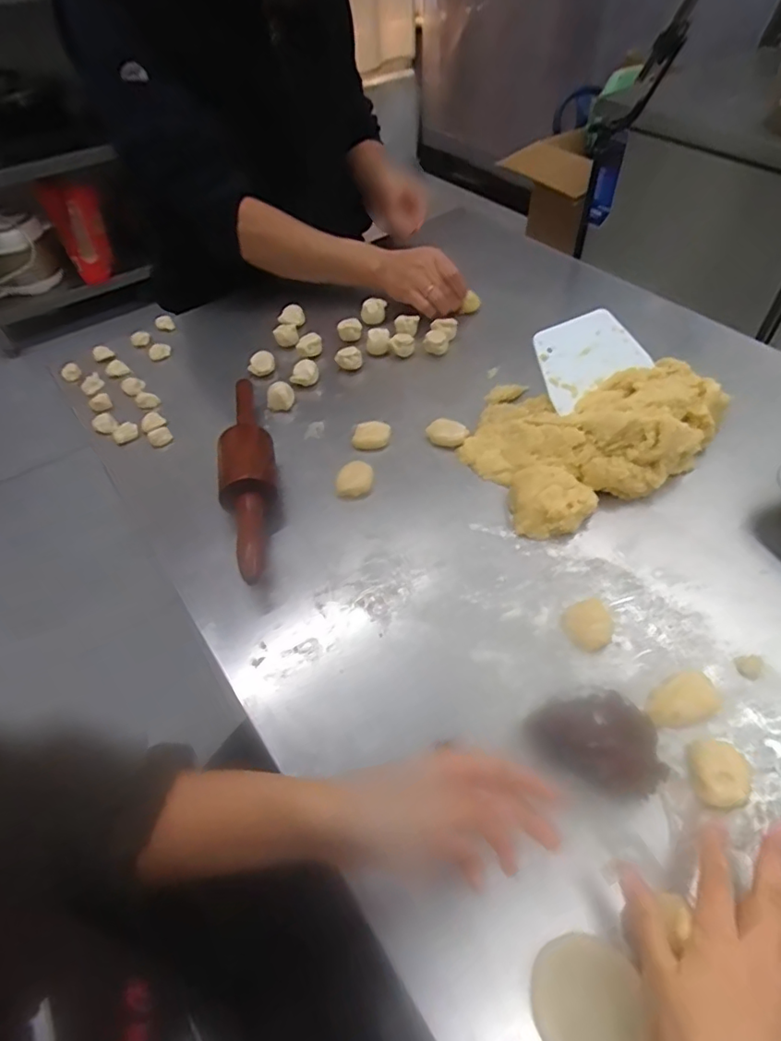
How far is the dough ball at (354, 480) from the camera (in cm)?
60.6
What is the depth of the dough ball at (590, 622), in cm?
48.0
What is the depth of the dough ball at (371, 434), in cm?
64.8
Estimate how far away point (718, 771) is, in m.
0.392
